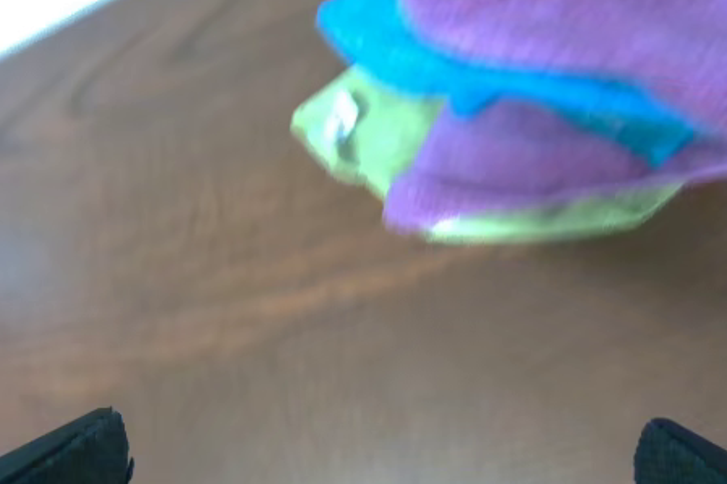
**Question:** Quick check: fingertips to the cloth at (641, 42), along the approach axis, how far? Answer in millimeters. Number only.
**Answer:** 201

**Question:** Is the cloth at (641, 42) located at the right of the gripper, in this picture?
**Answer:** Yep.

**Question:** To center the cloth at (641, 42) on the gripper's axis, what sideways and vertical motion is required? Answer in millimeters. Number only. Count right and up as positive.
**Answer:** [126, 64]

